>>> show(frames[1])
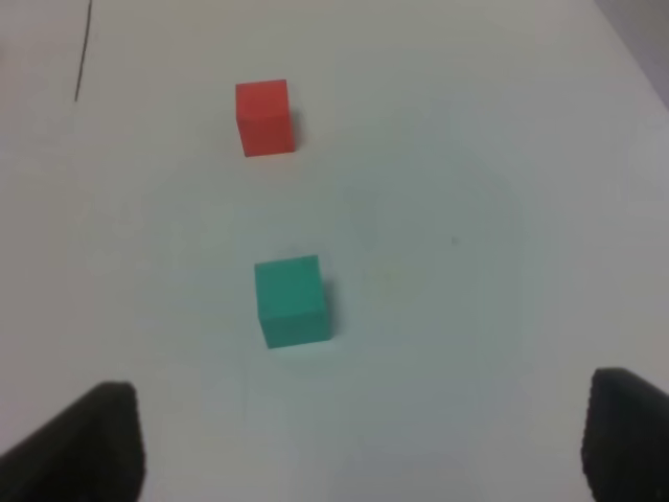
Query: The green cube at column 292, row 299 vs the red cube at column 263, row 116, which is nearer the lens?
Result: Of the green cube at column 292, row 299 and the red cube at column 263, row 116, the camera is closer to the green cube.
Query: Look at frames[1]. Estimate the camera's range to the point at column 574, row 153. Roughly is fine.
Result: Along the camera's viewing axis, the point at column 574, row 153 is 51 cm out.
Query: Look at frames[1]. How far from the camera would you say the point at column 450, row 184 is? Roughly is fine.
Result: Seen from the camera, the point at column 450, row 184 lies at a depth of 49 cm.
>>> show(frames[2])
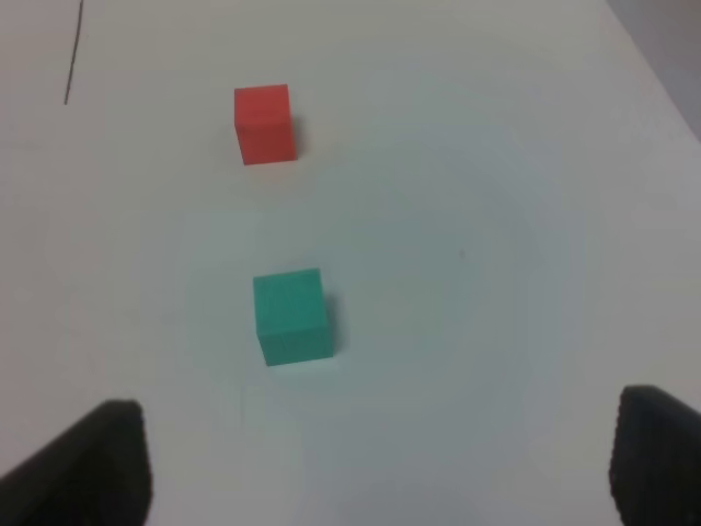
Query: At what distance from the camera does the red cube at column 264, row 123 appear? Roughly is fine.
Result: From the lens, the red cube at column 264, row 123 is about 48 cm away.
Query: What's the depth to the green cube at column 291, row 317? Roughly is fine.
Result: The green cube at column 291, row 317 lies at roughly 38 cm from the camera.
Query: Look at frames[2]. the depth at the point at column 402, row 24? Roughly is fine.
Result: Along the camera's viewing axis, the point at column 402, row 24 is 63 cm out.
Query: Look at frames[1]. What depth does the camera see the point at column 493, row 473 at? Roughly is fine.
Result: The camera is separated from the point at column 493, row 473 by 36 cm.
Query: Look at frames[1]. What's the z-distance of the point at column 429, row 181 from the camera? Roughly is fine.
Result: The camera sees the point at column 429, row 181 at a depth of 50 cm.
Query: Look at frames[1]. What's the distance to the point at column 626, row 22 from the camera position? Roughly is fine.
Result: From the lens, the point at column 626, row 22 is about 60 cm away.
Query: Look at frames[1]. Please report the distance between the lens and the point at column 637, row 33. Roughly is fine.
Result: From the lens, the point at column 637, row 33 is about 59 cm away.
